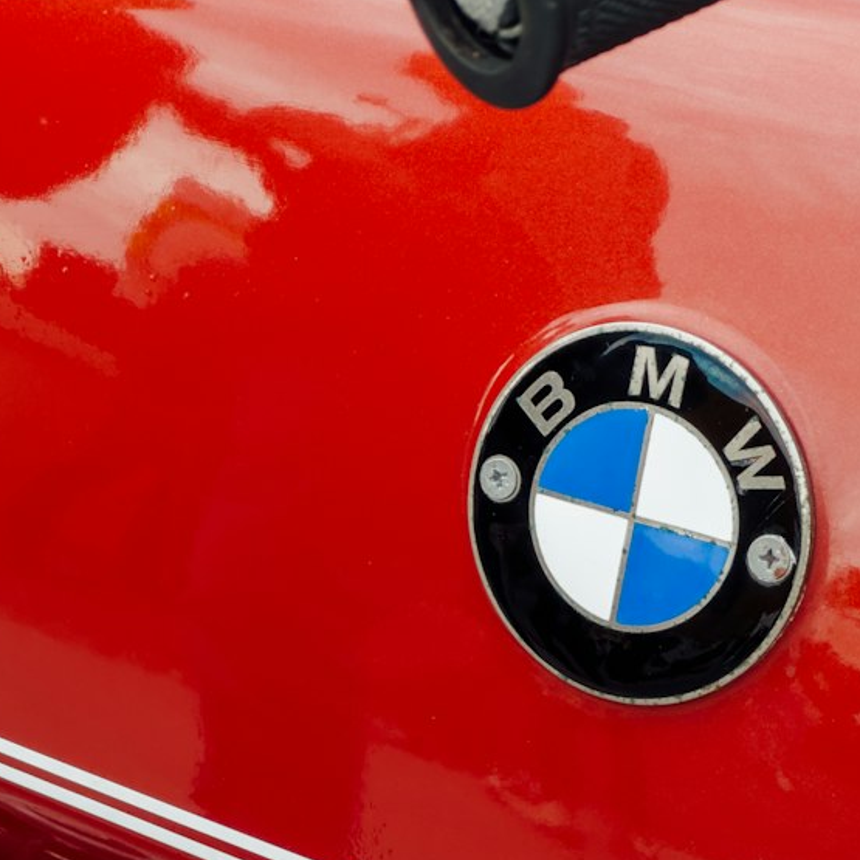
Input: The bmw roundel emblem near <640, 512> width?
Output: 2.6 inches
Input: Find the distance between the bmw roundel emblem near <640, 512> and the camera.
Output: 22.9 inches
